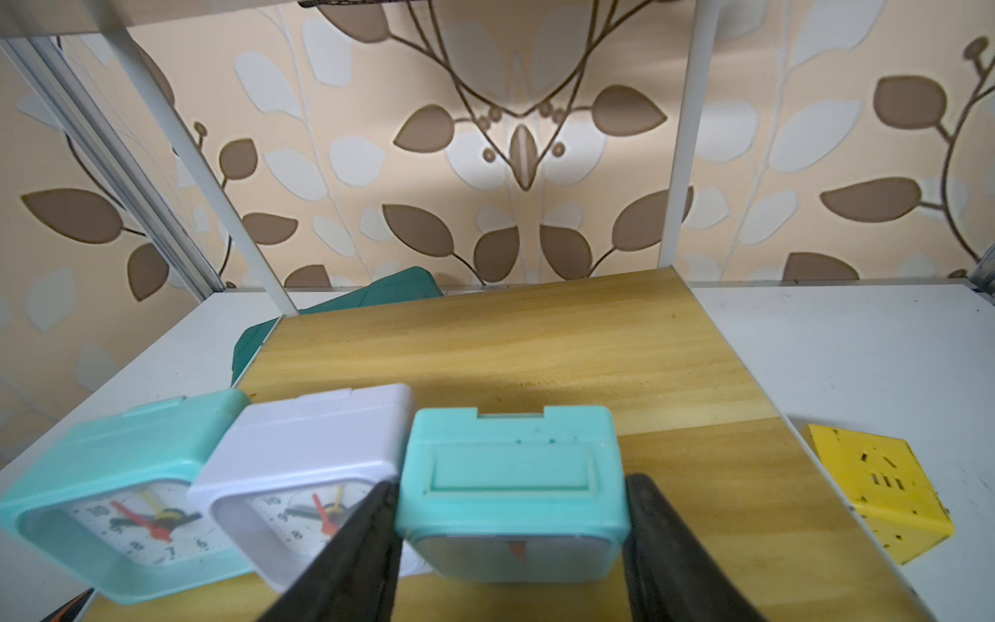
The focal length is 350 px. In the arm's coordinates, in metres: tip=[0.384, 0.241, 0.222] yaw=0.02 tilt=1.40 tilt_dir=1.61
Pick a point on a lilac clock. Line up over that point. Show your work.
Lilac clock: pixel (317, 447)
Going straight down, the gripper lands at: (508, 502)
Offset right in the picture ≈ -0.055 m
Offset up in the picture ≈ 0.012 m
Picture right, in the arm's axes = (cos(yaw), sin(yaw)) = (cos(0.02), sin(0.02)) = (1.000, 0.020)
Picture up, in the arm's axes = (-sin(yaw), cos(yaw)) = (-0.020, 1.000)
Move = offset right · picture right + offset up · picture up = -0.055 · (1.000, 0.020) + 0.012 · (-0.020, 1.000) = (-0.055, 0.011) m
Goal = tip + move = (0.384, 0.241) + (-0.055, 0.011) = (0.329, 0.252) m
Distance to move = √((-0.055)² + 0.011²) = 0.056 m
Lined up to begin with (within 0.02 m)? 0.056 ≥ 0.02, so no
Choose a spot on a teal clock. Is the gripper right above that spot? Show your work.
Teal clock: pixel (511, 447)
Going straight down, the gripper lands at: (508, 502)
Offset right in the picture ≈ 0.003 m
Offset up in the picture ≈ 0.007 m
Picture right, in the arm's axes = (cos(yaw), sin(yaw)) = (cos(0.02), sin(0.02)) = (1.000, 0.020)
Picture up, in the arm's axes = (-sin(yaw), cos(yaw)) = (-0.020, 1.000)
Move = offset right · picture right + offset up · picture up = 0.003 · (1.000, 0.020) + 0.007 · (-0.020, 1.000) = (0.003, 0.007) m
Goal = tip + move = (0.384, 0.241) + (0.003, 0.007) = (0.387, 0.248) m
Distance to move = √(0.003² + 0.007²) = 0.008 m
Lined up (within 0.02 m)? 0.008 < 0.02, so yes
